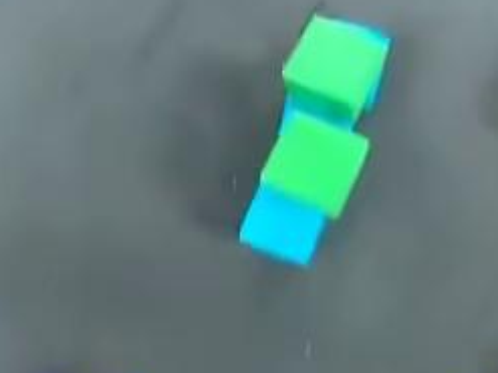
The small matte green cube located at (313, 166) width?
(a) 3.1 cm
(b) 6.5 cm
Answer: (a) 3.1 cm
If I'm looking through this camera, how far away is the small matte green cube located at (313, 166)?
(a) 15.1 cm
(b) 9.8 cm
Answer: (a) 15.1 cm
